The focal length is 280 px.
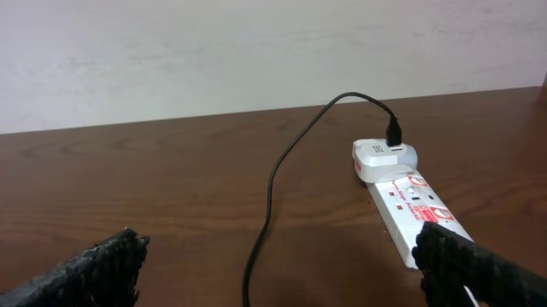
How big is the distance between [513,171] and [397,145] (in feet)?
0.581

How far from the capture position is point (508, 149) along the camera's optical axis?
16.11 inches

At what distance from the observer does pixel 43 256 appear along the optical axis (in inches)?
12.65

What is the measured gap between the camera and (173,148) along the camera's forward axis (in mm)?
514

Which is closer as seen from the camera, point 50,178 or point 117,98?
point 50,178

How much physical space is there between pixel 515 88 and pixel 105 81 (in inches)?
34.74

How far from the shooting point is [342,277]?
262 mm

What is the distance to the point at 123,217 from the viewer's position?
365 millimetres

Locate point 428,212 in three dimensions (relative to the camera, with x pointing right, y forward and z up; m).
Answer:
(0.163, 0.285, -0.063)

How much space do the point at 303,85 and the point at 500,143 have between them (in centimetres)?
35.5

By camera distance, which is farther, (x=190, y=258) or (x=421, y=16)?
(x=421, y=16)

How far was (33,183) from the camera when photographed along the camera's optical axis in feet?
1.502

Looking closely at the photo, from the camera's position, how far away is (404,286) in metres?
0.248

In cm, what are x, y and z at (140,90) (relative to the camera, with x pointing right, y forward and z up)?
(-28.2, 59.7, 13.3)

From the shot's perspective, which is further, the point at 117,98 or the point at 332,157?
the point at 117,98

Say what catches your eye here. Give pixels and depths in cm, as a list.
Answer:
- socket (417, 205): 29.7 cm

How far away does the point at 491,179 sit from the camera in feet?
1.178

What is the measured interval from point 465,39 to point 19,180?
2.845 ft
